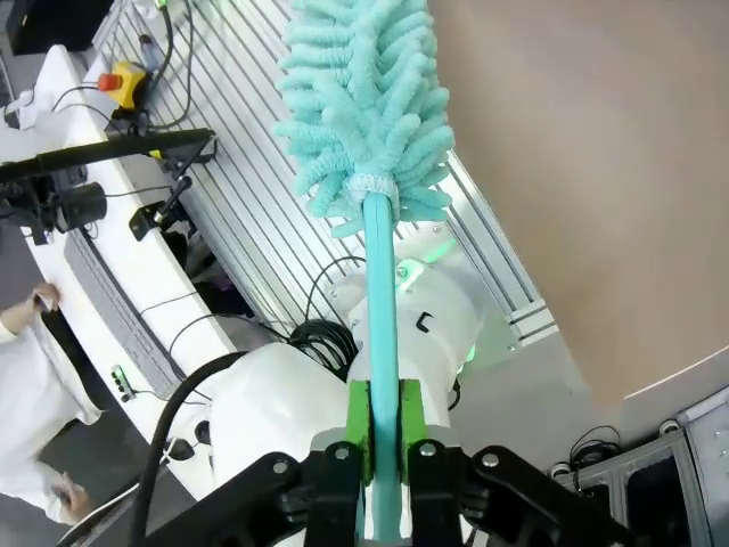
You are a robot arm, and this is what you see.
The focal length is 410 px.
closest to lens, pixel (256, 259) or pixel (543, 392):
Pixel (256, 259).
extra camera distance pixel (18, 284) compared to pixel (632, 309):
1.182 m.
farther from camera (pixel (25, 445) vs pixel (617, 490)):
Pixel (617, 490).
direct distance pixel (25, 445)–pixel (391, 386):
1.438 m.
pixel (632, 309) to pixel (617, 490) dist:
1.192 m.
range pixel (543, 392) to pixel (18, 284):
2.443 m.
